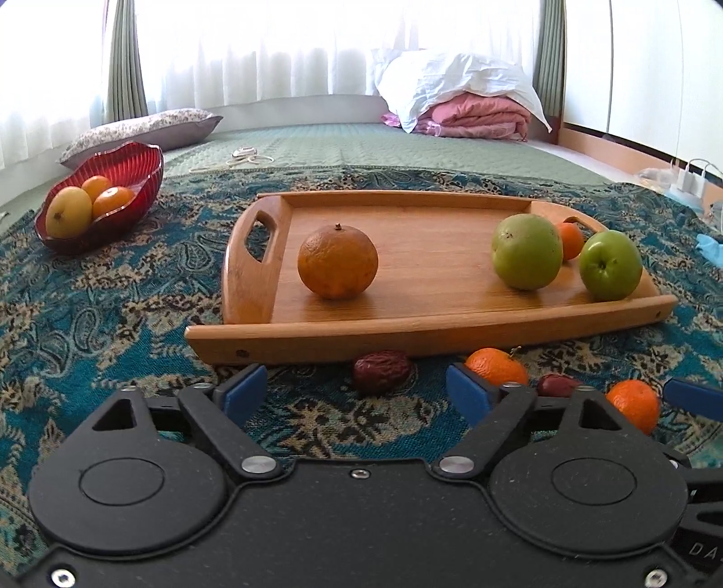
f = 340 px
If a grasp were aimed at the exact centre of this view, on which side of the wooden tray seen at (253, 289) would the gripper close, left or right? Right
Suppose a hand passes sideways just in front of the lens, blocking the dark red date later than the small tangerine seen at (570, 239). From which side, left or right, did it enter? Right
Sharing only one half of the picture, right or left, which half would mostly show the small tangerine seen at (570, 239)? Right
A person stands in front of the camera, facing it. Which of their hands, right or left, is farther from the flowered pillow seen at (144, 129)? Left
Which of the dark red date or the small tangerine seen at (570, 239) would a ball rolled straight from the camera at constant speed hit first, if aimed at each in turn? The dark red date
